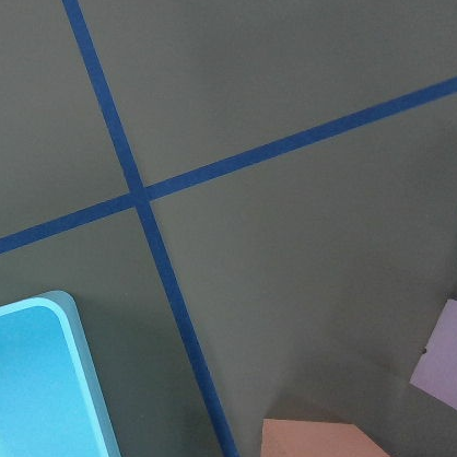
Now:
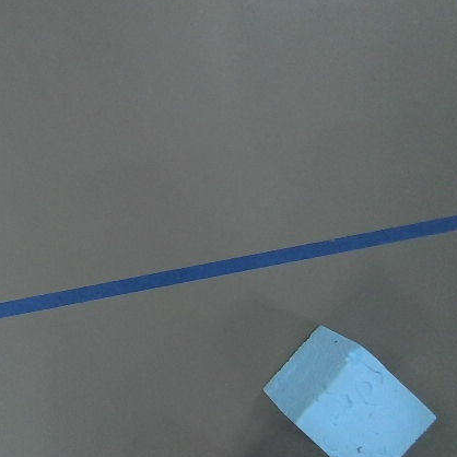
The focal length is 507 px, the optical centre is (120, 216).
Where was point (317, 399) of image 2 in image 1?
out of view
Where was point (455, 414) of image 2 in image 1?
out of view
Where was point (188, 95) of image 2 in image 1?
out of view
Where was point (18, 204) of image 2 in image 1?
[195, 72]
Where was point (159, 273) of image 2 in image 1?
[343, 117]
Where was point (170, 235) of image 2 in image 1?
[348, 78]
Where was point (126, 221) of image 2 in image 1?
[303, 71]
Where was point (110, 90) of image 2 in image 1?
out of view
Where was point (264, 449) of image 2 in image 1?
out of view
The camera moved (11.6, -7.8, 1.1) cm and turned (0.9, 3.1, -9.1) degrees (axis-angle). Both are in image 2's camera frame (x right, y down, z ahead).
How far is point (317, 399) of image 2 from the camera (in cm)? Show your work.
In image 1: out of view, so can't triangulate
Depth ≈ 29.2 cm
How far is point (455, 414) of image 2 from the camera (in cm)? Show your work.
In image 1: out of view, so can't triangulate
Depth ≈ 35.3 cm
